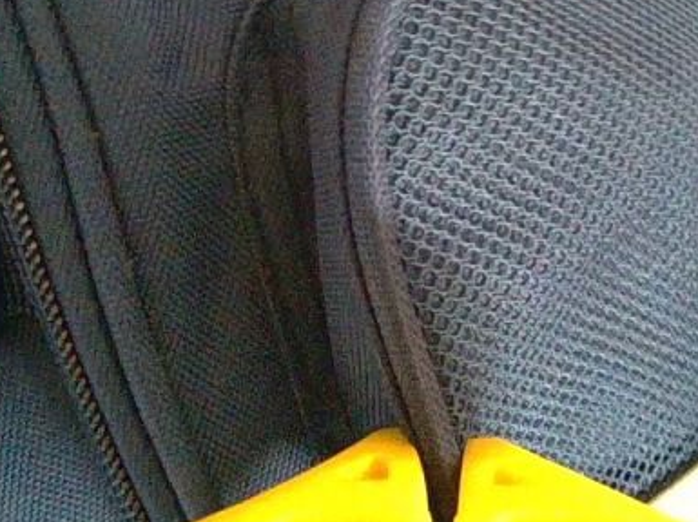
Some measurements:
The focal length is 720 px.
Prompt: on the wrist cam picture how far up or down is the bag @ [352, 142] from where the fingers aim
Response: 0.040 meters up.

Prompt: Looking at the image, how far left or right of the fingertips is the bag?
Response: 0.012 meters to the left.

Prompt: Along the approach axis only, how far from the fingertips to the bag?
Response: 0.016 meters.

